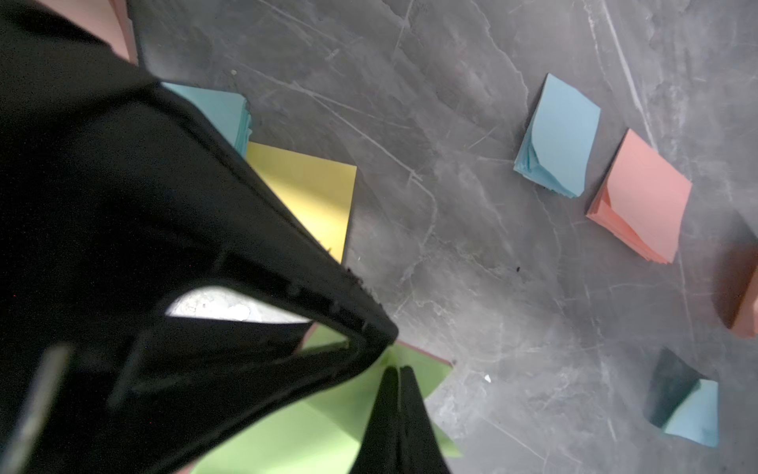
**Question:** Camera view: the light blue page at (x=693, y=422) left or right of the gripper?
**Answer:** right

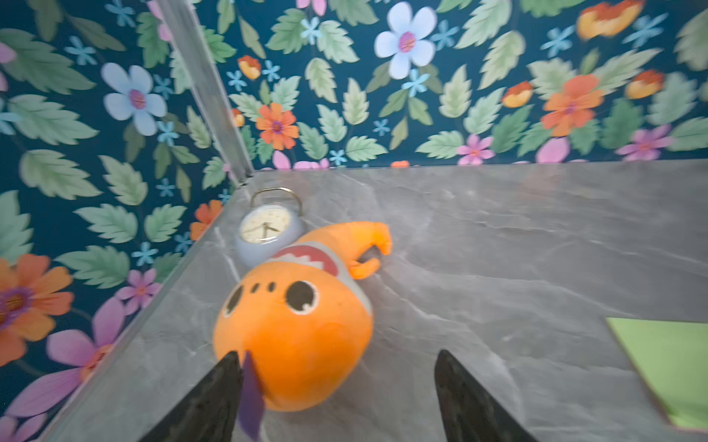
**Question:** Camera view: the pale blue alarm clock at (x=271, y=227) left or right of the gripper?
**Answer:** left

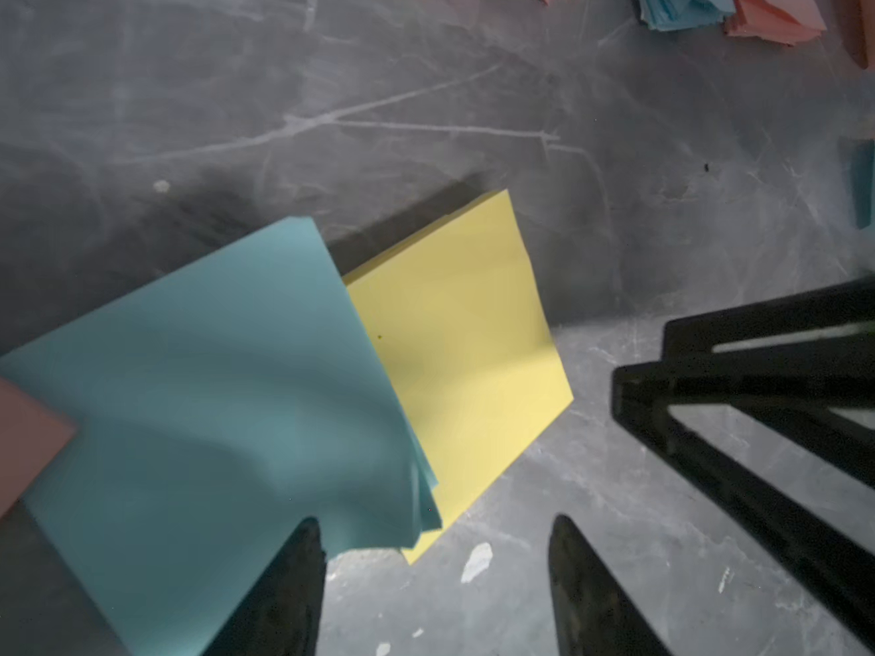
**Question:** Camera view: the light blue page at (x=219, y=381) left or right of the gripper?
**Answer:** left

